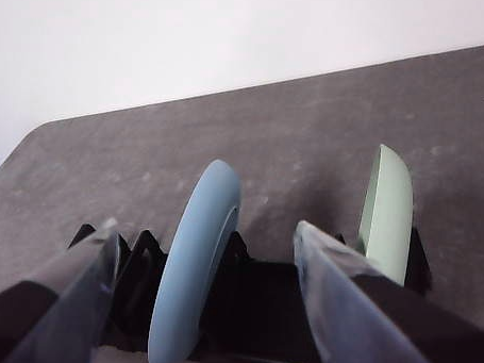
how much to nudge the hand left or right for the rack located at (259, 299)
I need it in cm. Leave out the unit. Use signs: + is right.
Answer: 5.4
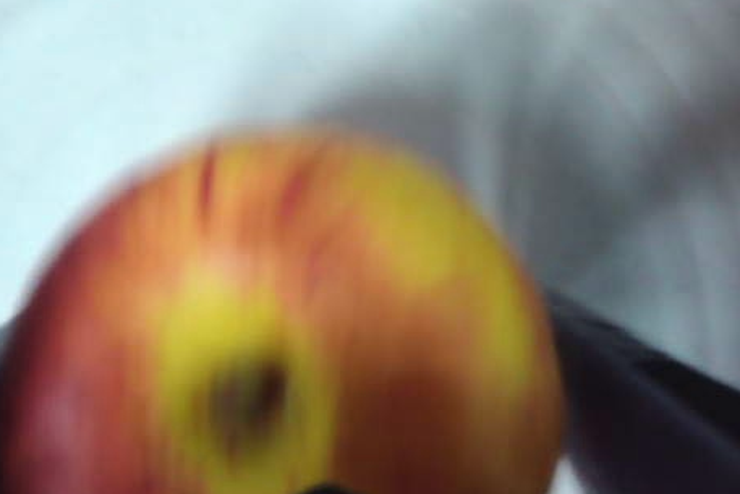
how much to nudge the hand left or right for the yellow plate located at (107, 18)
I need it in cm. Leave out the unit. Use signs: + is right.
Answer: -3.8
